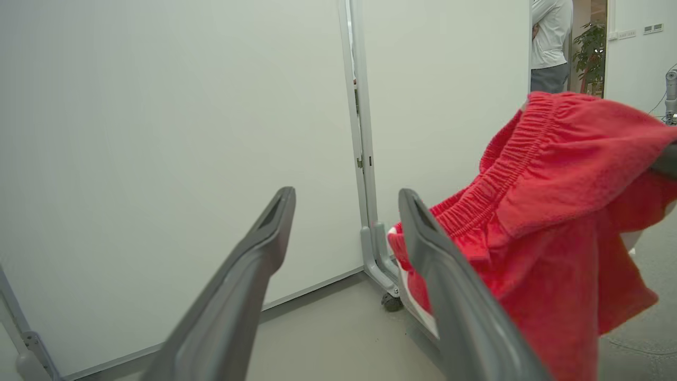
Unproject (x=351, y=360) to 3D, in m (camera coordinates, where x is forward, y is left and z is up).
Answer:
(0.704, -0.033, -0.486)

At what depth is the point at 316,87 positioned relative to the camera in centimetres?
80.8

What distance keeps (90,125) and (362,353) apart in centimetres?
90.0

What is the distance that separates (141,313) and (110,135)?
481 mm

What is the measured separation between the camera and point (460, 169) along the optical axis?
1134 millimetres

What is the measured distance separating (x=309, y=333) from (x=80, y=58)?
3.067ft

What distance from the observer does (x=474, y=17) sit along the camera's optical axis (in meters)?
1.03

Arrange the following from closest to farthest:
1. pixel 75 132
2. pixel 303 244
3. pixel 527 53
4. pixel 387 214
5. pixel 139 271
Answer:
pixel 75 132 → pixel 139 271 → pixel 303 244 → pixel 387 214 → pixel 527 53

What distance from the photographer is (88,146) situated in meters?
0.58

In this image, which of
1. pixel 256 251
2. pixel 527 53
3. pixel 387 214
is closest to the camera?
pixel 256 251

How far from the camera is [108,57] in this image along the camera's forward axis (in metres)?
0.57

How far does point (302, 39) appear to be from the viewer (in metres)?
0.77

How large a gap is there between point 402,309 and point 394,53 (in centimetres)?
88.4

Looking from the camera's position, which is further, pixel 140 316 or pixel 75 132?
pixel 140 316

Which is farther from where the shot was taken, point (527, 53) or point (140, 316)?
point (527, 53)

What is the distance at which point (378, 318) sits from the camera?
836 mm

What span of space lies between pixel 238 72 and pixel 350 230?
0.62 metres

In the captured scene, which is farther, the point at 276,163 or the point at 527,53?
the point at 527,53

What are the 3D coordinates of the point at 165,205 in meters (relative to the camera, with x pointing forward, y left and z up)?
(0.674, 0.459, -0.057)

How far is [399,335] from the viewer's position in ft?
2.50

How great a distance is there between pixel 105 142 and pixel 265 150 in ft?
1.25

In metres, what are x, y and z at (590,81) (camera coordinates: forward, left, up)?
(3.384, -3.429, 1.395)

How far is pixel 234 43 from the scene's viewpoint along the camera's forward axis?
0.68m
